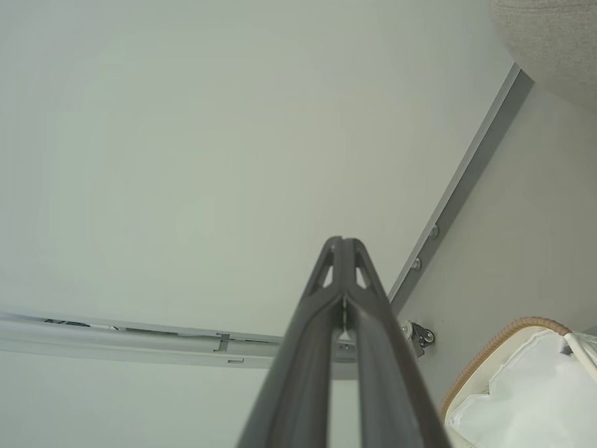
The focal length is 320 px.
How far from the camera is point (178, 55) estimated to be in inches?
21.25

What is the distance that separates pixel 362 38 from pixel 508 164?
1.282ft

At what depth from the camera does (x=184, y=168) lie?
2.113ft

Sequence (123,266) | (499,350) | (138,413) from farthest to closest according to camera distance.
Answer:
1. (123,266)
2. (138,413)
3. (499,350)

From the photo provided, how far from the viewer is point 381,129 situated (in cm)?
61.7

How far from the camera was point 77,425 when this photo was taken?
1.996 ft

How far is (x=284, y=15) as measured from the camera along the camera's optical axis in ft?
1.685

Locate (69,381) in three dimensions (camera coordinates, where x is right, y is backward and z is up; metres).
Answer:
(-0.452, -0.666, -0.313)

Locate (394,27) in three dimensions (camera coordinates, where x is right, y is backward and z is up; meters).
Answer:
(0.164, -0.521, 0.337)

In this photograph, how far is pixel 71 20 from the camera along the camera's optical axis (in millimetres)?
503

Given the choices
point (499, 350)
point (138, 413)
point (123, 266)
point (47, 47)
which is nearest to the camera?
point (499, 350)

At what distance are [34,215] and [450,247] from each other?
90.8cm

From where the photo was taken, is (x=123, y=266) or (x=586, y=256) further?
(x=123, y=266)

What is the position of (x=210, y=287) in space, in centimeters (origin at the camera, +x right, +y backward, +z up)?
(-21.4, -81.5, -15.7)

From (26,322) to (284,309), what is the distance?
592 millimetres

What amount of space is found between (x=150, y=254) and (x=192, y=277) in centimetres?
10.7

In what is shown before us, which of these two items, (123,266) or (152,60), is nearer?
(152,60)

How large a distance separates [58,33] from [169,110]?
18.8cm

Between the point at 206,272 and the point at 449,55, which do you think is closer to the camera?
the point at 449,55

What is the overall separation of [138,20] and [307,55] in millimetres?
268

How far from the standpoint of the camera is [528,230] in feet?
1.790

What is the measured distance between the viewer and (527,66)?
28.8 centimetres

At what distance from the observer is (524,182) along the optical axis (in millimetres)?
573
